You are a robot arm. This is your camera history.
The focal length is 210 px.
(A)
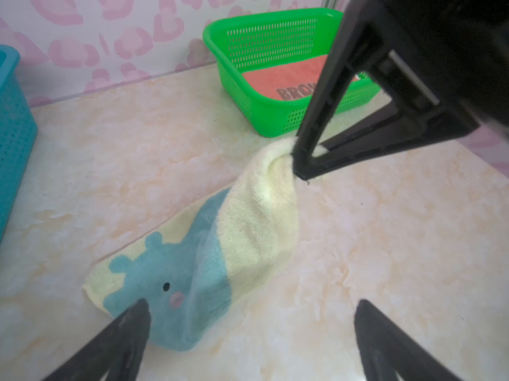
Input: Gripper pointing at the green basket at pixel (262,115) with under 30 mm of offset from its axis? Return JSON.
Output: {"answer": false}
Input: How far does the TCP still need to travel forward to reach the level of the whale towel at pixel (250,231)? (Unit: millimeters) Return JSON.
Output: {"answer_mm": 48}
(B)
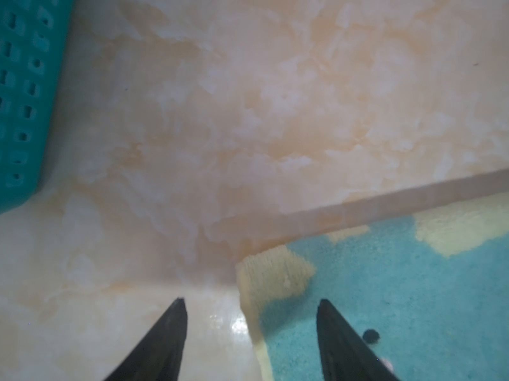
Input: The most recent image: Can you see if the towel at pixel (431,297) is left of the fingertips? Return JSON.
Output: {"answer": false}
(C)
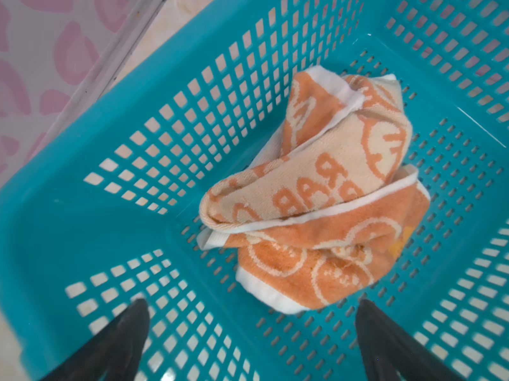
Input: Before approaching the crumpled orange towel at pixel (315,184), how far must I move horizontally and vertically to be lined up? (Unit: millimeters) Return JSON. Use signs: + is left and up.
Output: {"left_mm": -46, "up_mm": 25}
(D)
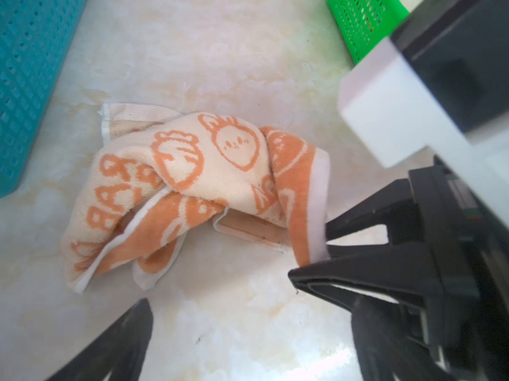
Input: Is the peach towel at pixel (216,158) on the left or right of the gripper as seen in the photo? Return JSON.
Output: {"answer": "left"}
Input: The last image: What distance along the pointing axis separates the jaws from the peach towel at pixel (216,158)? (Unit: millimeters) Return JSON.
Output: {"answer_mm": 101}
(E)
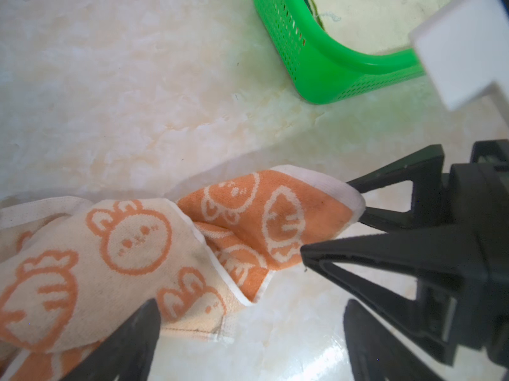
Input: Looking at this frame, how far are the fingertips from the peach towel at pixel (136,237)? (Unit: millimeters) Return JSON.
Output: {"answer_mm": 111}
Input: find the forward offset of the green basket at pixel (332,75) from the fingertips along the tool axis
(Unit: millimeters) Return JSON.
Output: {"answer_mm": 175}
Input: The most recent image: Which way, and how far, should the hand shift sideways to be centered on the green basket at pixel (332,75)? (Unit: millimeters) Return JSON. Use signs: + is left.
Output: {"left_mm": -84}
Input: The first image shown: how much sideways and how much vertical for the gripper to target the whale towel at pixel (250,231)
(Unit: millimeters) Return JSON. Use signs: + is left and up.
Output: {"left_mm": -1, "up_mm": 5}
